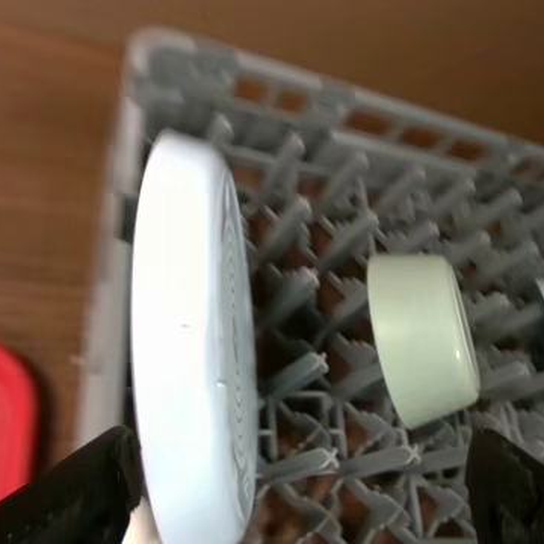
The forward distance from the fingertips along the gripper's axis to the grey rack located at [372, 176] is 37.3 centimetres.
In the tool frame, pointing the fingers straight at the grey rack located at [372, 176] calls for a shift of 6.2 centimetres right and 3.6 centimetres down.
